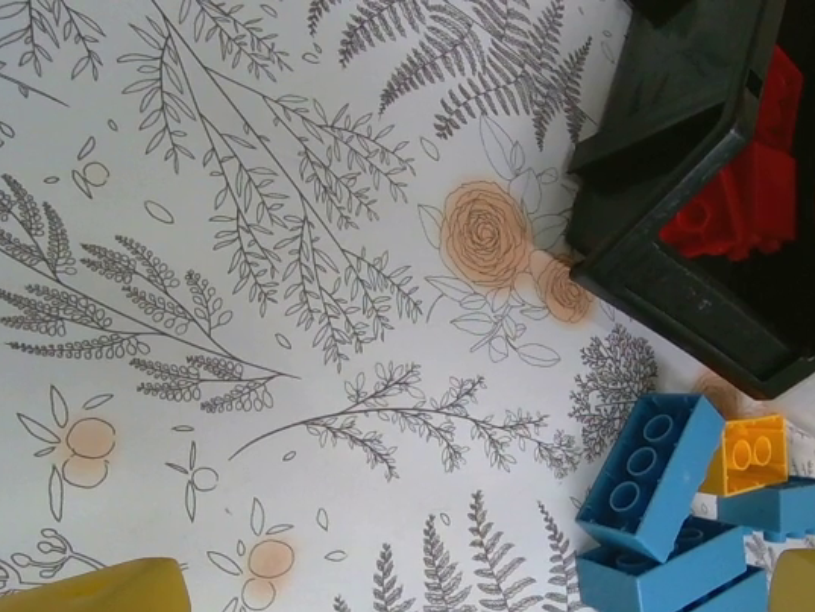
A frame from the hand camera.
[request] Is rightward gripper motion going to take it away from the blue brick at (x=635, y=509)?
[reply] no
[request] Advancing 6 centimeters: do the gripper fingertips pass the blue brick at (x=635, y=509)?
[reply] no
